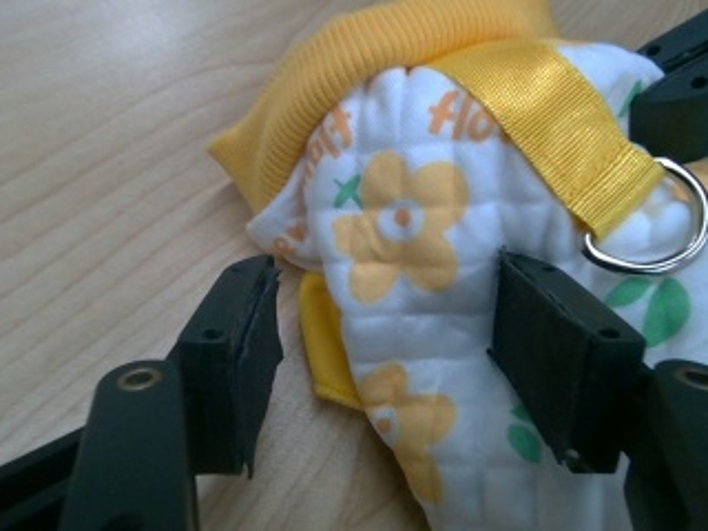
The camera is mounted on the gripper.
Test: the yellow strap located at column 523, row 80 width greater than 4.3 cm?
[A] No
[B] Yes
A

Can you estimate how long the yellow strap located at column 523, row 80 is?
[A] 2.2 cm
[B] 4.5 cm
B

